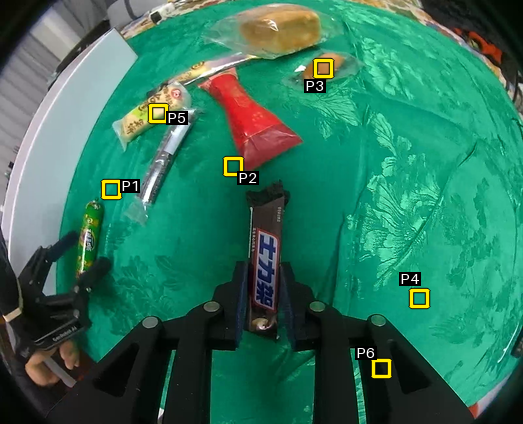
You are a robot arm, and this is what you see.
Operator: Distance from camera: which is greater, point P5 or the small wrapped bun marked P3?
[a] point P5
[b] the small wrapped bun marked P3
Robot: a
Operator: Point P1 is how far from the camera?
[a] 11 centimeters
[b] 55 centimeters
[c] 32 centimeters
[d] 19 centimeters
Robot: d
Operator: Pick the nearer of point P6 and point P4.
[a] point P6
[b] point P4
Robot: a
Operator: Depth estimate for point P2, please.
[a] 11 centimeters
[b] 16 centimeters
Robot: b
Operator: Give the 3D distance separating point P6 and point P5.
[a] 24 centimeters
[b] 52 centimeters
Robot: a
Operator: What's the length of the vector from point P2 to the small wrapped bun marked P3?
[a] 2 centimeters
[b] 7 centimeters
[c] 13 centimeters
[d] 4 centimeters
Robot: c
